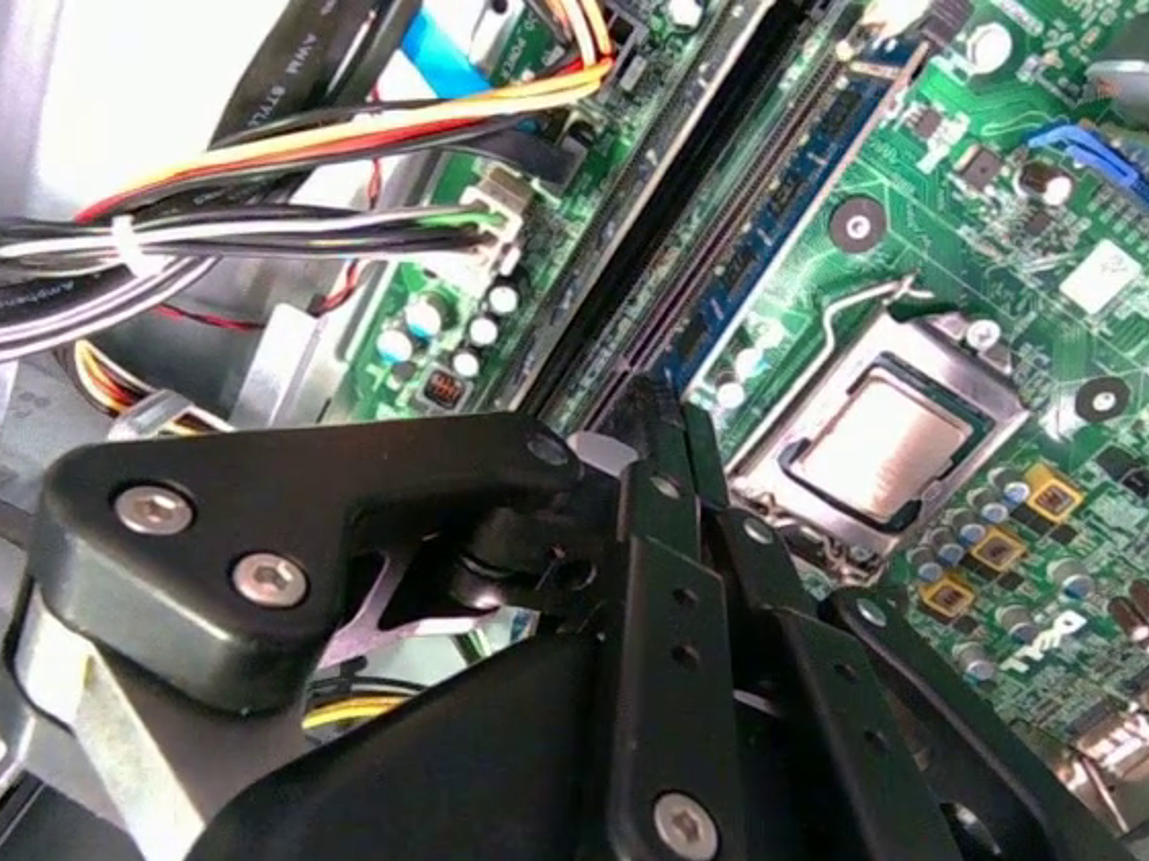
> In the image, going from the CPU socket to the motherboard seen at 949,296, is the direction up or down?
Up
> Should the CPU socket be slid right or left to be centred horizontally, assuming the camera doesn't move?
Left
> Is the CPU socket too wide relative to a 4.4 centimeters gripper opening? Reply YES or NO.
YES
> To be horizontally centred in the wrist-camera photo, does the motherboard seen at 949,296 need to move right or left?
Left
